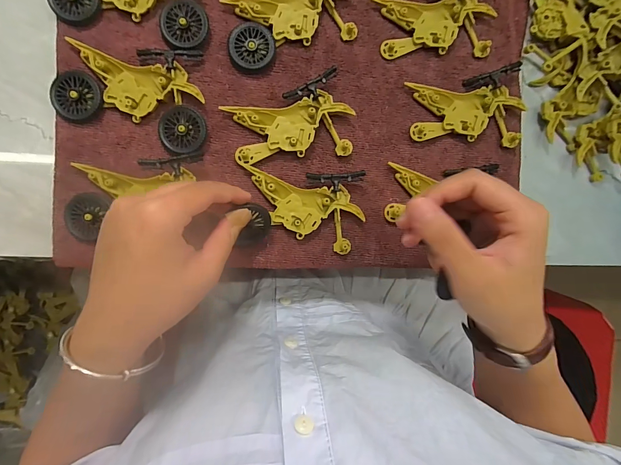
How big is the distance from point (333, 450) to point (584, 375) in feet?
2.162

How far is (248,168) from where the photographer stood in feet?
0.892

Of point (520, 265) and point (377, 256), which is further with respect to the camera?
point (377, 256)

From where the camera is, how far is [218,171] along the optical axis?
276mm

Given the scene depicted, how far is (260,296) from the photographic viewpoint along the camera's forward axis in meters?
0.341

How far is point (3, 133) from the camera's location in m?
0.262

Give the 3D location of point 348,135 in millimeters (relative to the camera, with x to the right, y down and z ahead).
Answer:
(33, -84, 287)

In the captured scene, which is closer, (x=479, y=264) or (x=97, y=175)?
(x=479, y=264)

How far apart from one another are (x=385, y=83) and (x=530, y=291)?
0.200 metres

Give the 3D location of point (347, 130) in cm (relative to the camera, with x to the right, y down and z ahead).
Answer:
(3.2, -8.8, 28.7)

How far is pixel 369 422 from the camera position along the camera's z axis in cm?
19.0

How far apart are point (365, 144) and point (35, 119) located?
26.7 cm

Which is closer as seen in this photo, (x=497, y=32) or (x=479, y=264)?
(x=479, y=264)

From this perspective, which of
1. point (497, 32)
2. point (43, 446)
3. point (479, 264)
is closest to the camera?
point (479, 264)

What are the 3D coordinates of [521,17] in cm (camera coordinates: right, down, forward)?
(19.0, -19.4, 30.0)

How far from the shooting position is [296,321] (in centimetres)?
30.4

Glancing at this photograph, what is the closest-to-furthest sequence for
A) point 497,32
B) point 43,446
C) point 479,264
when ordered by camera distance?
point 479,264 → point 43,446 → point 497,32

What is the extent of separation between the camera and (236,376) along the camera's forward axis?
22.7 centimetres

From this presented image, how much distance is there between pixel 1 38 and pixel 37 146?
88 mm

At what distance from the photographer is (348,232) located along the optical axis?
0.288 metres

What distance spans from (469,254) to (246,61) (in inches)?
8.84

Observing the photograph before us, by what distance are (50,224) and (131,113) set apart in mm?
108

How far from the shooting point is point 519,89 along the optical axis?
0.995 ft
